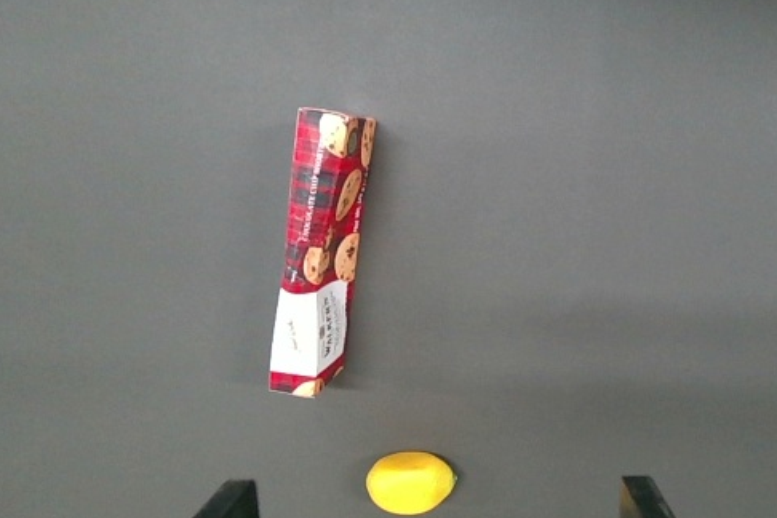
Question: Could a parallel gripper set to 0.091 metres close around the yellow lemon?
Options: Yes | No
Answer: Yes

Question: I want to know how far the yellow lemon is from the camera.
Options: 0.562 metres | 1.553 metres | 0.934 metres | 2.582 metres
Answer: 0.562 metres

